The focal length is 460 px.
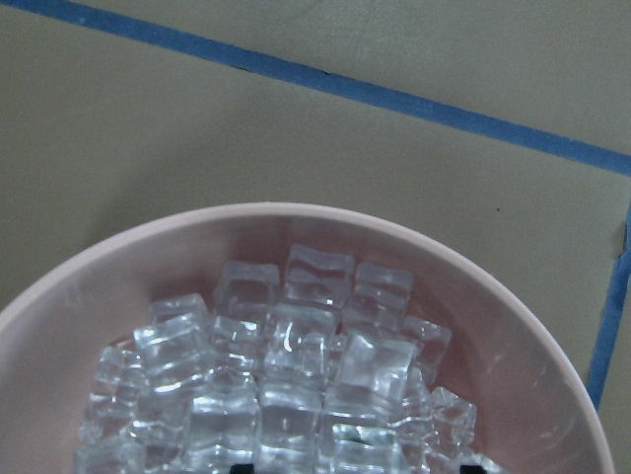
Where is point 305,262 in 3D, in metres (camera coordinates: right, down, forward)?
(-0.004, 0.010, 0.168)

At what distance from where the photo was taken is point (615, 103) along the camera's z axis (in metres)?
0.23

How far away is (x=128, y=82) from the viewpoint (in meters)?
0.22

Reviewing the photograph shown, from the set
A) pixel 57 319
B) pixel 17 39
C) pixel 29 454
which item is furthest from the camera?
pixel 17 39

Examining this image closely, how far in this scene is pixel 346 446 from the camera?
15.8 centimetres

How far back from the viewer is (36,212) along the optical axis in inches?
8.51

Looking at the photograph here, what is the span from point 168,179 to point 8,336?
0.11 m

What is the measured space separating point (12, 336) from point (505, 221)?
0.21 meters

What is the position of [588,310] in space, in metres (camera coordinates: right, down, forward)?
(0.139, 0.038, 0.233)

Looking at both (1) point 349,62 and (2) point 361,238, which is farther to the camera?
(1) point 349,62

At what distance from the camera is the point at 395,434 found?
0.17 metres

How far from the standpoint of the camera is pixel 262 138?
0.728 feet

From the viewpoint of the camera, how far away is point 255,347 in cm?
16.9

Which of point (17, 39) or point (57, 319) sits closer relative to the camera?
point (57, 319)

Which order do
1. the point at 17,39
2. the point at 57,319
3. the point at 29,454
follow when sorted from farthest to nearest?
the point at 17,39
the point at 29,454
the point at 57,319

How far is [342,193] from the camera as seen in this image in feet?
0.74

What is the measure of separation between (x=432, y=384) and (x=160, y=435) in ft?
0.35

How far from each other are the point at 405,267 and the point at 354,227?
0.03 metres

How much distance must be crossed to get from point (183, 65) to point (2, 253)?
0.406 feet

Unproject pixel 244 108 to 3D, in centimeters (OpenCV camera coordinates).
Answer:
(-3.5, -6.2, 22.1)

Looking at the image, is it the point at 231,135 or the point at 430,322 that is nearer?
the point at 430,322

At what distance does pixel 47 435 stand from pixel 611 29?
1.029 ft

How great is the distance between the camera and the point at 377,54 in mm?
225
